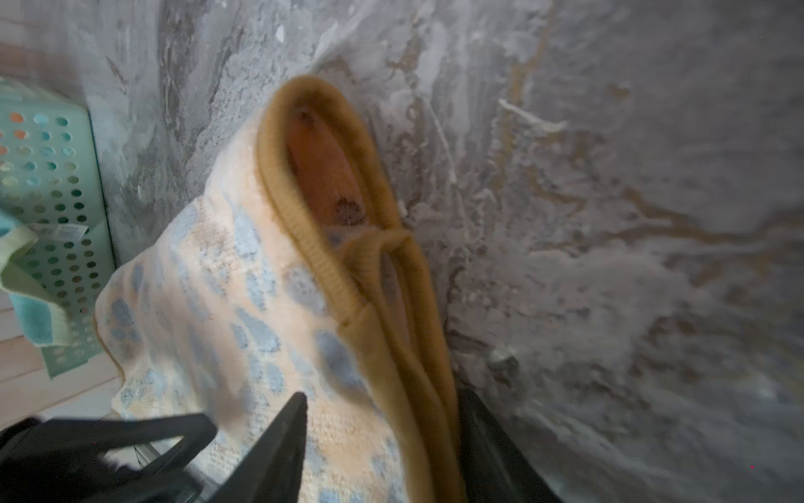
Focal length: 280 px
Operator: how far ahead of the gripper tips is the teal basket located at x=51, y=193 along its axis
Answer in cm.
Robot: 24.3
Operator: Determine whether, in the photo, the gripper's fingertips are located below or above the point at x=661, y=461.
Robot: above
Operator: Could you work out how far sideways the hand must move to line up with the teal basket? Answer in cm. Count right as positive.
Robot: -36.1
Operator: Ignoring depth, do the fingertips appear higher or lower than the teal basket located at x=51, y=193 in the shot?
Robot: lower
